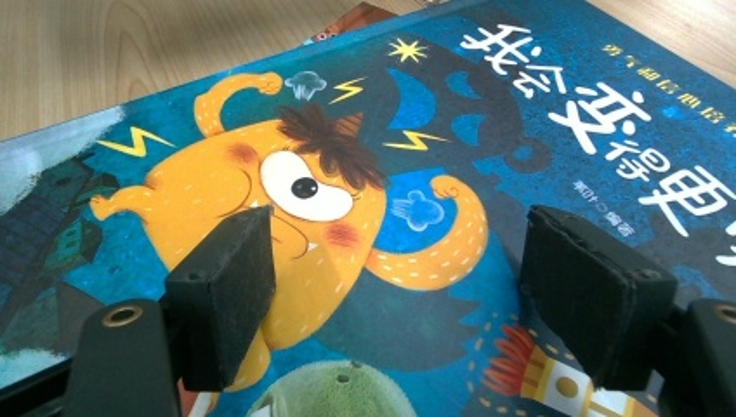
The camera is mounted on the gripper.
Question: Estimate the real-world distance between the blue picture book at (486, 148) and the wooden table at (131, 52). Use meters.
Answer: 0.203 meters

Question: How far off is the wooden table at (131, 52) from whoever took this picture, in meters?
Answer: 0.210 meters

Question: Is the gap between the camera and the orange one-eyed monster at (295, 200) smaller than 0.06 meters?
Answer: no

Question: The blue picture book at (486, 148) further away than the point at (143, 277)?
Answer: yes

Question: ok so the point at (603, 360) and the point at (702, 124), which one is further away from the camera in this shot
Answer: the point at (702, 124)

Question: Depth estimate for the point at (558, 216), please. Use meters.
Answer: 0.085 meters

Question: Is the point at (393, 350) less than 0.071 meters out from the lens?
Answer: no

